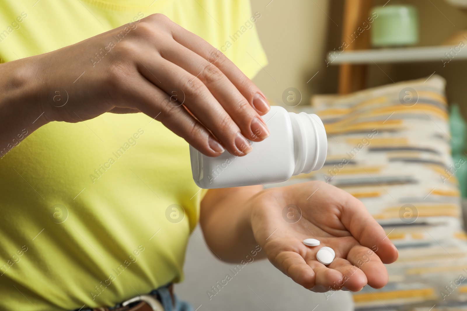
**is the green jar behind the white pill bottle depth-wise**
Yes.

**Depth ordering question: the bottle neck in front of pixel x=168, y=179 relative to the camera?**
Yes.

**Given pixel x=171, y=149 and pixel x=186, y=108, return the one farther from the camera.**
pixel x=171, y=149

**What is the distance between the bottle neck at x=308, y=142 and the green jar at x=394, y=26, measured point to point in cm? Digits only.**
67.3

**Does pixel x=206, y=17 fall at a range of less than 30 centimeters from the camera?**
No.

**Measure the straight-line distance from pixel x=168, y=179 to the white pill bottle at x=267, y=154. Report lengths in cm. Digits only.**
13.5

